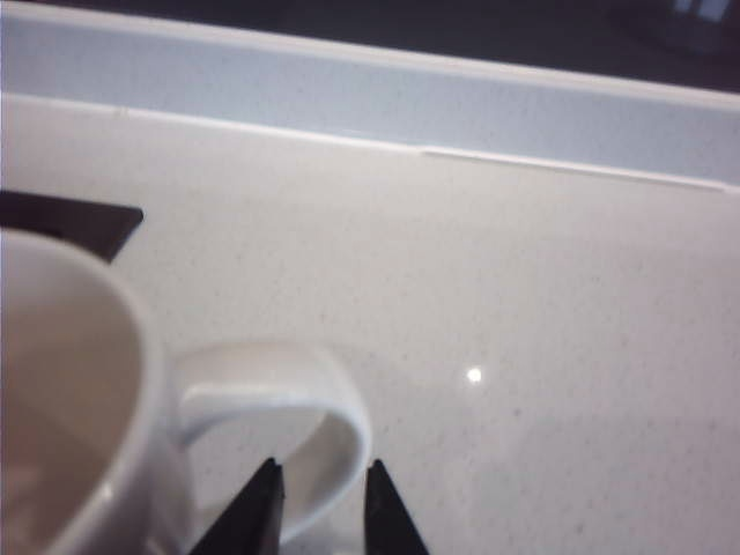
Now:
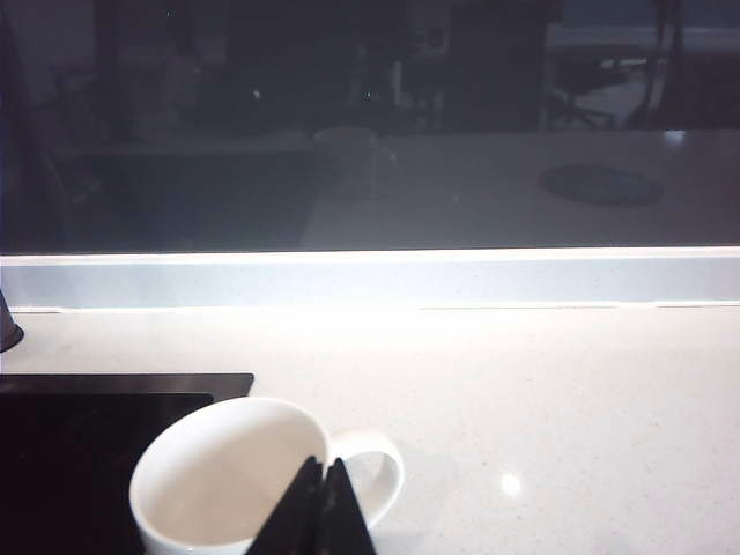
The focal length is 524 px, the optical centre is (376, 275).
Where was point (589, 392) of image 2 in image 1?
[689, 310]
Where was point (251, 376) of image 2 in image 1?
[139, 213]
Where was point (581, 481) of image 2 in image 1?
[687, 467]
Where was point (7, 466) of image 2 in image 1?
out of view
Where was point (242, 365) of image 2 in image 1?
[128, 194]
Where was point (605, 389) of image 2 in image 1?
[714, 308]
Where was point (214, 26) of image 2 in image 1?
out of view
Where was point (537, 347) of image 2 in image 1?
[604, 230]
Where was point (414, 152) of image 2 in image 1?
out of view
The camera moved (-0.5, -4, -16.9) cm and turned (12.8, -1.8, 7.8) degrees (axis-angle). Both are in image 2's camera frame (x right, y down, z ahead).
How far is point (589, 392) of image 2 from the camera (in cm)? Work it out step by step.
Same point in image 1: (689, 310)
Lens distortion: small
With the camera's turn undone = (689, 310) rotated by (-12.8, 1.8, -7.8) degrees = (732, 386)
Disparity in x = 732 - 589 = 143 px
Pixels from centre = 732 - 376 = 356 px
Depth = (focal length × move right - pixels from centre × move ahead) / disparity = (524 × (-0.5) - 356 × (-16.9)) / 143 = (-262 - (-6016.4)) / 143 = 5754.4 / 143 = 40.2 cm
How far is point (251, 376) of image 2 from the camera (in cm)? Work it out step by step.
Same point in image 1: (139, 213)
Lens distortion: small
With the camera's turn undone = (139, 213) rotated by (-12.8, 1.8, -7.8) degrees = (159, 362)
Disparity in x = 159 - 251 = -92 px
Pixels from centre = 159 - 376 = -217 px
Depth = (focal length × move right - pixels from centre × move ahead) / disparity = (524 × (-0.5) - (-217) × (-16.9)) / (-92) = (-262 - 3667.3) / (-92) = -3929.3 / (-92) = 42.7 cm
